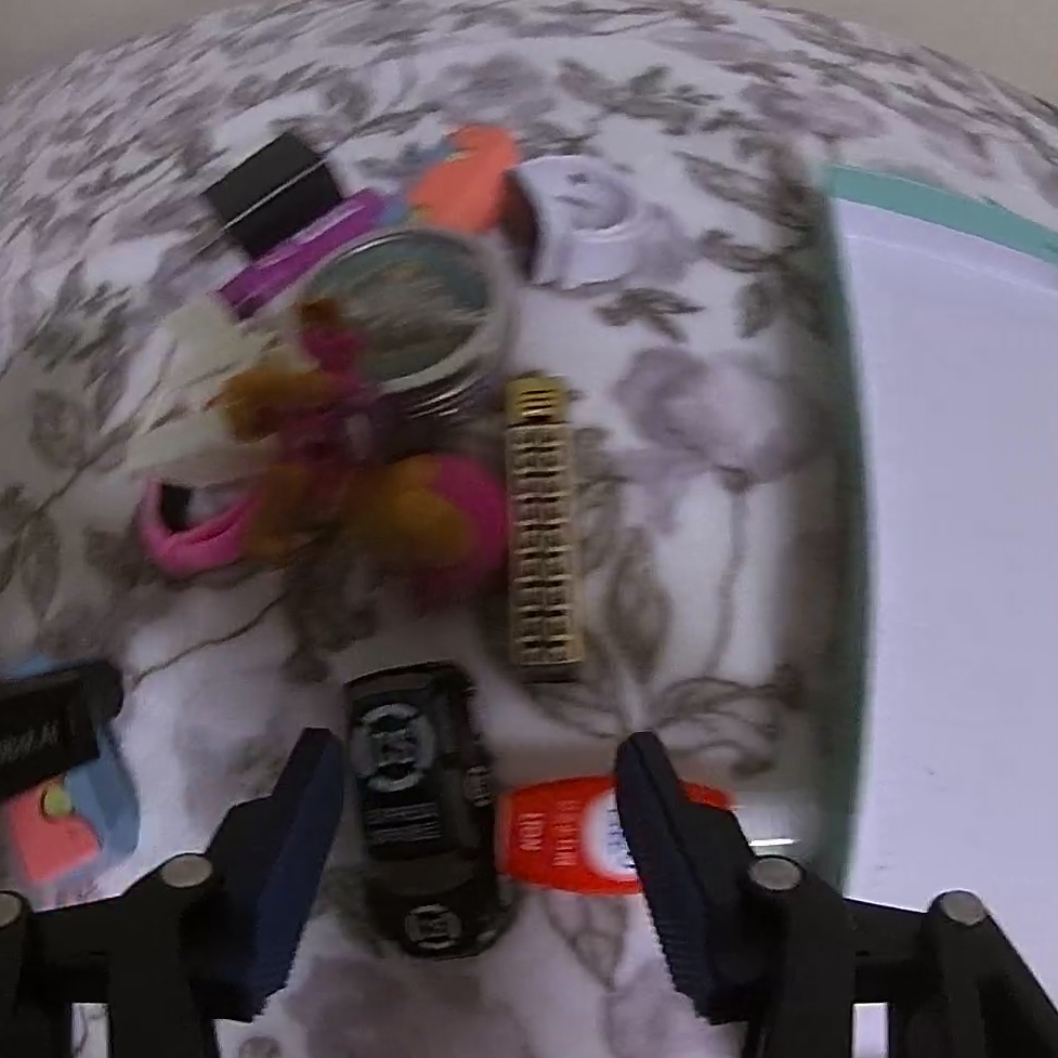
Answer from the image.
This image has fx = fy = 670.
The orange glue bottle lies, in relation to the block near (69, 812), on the right side of it in the image.
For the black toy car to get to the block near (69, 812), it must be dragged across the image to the left.
